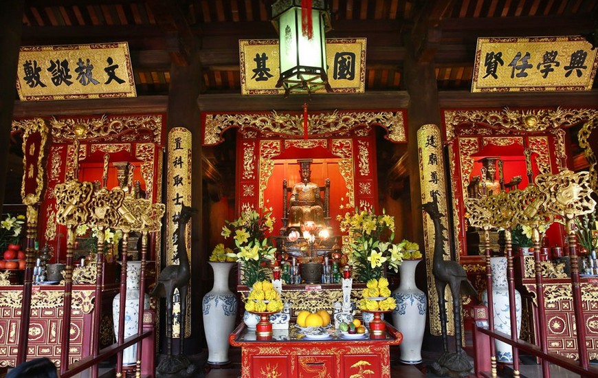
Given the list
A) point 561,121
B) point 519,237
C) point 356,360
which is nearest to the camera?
point 356,360

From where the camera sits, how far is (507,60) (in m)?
5.09

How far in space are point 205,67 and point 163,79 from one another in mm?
1431

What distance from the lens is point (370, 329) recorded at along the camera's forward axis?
291 cm

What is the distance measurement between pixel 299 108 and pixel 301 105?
0.17ft

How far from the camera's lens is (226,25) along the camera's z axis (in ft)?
16.8

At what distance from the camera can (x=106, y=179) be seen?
20.7 ft

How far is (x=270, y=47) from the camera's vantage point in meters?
5.05

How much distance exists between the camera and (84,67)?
5133mm

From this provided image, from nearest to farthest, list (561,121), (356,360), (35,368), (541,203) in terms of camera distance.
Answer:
1. (35,368)
2. (541,203)
3. (356,360)
4. (561,121)

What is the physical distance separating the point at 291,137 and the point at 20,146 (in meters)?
4.78

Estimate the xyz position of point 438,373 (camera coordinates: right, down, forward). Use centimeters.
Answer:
(127, 168, 369)

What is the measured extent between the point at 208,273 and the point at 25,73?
4574 millimetres

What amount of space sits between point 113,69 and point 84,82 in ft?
1.46

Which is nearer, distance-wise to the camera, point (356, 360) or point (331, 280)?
point (356, 360)

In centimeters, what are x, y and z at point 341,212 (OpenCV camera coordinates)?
(73, 40, 684)

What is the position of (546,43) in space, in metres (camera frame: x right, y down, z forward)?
(3.06, -1.80, 5.02)

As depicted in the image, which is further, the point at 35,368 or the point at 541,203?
the point at 541,203

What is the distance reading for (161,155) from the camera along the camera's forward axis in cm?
586

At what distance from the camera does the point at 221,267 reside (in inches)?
171

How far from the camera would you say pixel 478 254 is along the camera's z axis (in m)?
5.83

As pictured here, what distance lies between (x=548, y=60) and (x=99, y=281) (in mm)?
5537

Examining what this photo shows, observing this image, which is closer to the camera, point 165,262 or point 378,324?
point 378,324
